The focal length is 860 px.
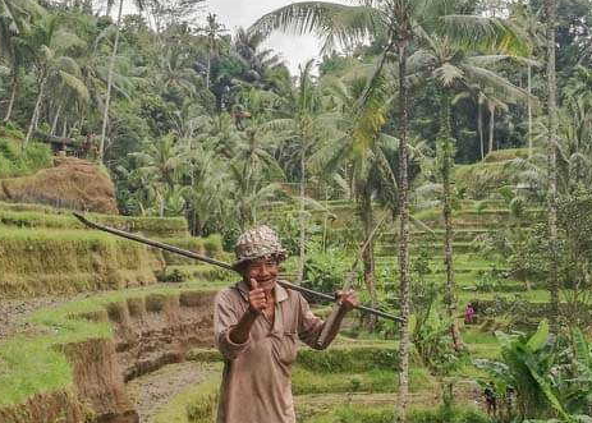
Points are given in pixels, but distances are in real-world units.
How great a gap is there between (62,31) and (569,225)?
28649mm

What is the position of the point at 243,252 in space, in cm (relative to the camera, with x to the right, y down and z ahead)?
(-27, 22, 448)

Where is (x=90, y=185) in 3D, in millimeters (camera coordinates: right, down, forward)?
(-8758, -1048, 36867)

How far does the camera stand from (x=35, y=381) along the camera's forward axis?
9593 millimetres

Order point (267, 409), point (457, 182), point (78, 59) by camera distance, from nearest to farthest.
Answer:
point (267, 409) < point (78, 59) < point (457, 182)

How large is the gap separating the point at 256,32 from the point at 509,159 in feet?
129

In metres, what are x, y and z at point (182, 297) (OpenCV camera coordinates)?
(-3.21, 2.43, 24.14)

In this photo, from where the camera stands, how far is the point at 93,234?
24871mm

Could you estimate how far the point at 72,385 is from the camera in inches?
410

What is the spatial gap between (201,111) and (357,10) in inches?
1784

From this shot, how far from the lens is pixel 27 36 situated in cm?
3786

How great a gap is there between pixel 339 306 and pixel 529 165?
34.9 m

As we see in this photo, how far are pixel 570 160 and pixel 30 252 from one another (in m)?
17.6

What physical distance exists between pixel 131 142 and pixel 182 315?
27.2 meters

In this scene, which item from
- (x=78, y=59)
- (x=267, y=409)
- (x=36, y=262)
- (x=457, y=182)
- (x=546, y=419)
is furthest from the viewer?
(x=457, y=182)

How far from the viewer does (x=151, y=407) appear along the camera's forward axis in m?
17.4

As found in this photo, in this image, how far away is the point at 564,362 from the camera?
1597 centimetres

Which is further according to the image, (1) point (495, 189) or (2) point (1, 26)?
(1) point (495, 189)

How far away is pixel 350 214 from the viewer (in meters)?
45.1

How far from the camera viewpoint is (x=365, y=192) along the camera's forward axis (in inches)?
1145

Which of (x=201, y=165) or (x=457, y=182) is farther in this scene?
(x=457, y=182)

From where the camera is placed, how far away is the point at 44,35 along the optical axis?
124 ft

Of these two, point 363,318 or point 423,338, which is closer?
point 423,338
